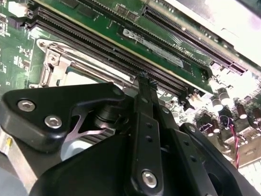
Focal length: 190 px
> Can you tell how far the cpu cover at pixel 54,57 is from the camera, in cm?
15.4 centimetres
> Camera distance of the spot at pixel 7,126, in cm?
6.9 centimetres
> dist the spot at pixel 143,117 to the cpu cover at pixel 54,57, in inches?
4.0 inches
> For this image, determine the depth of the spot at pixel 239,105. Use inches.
6.8 inches
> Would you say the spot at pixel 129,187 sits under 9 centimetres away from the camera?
yes
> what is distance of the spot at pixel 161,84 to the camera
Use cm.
16.3 centimetres
